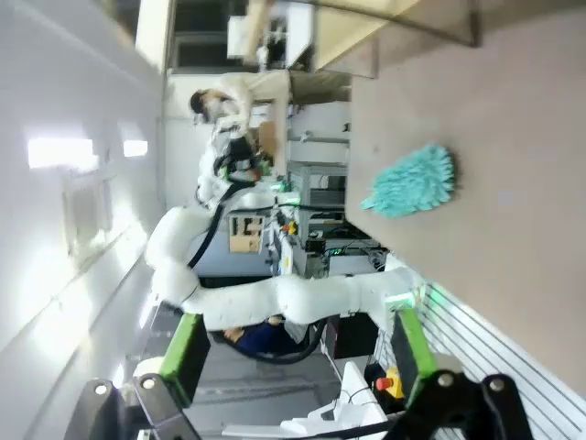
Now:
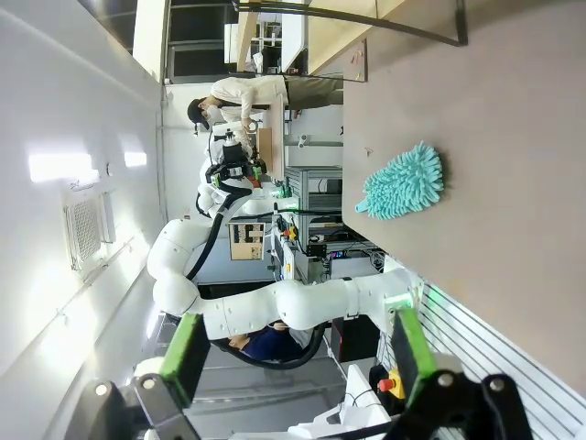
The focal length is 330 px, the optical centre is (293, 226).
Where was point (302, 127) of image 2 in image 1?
[305, 123]
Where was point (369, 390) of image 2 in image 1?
[366, 388]
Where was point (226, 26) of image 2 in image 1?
[232, 17]
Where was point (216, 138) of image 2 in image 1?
[222, 131]
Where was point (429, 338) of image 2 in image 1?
[429, 338]
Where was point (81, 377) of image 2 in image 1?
[75, 361]
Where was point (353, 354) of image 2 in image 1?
[349, 351]
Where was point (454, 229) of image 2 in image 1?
[461, 230]
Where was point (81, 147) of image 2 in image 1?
[80, 134]
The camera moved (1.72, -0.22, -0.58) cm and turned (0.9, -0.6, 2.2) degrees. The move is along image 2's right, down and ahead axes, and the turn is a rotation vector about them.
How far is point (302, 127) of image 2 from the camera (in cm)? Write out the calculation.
Match in image 1: (305, 123)
Lens distortion: small
Corrected for the turn = (305, 123) rotated by (-0.9, 0.6, -2.2) degrees = (305, 128)
Parallax in x = 305 - 302 = 3 px, too small to triangulate
Estimated depth: about 391.9 cm
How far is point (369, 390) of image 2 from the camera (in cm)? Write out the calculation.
Match in image 1: (366, 388)
Lens distortion: too large to triangulate
Estimated depth: about 97.0 cm
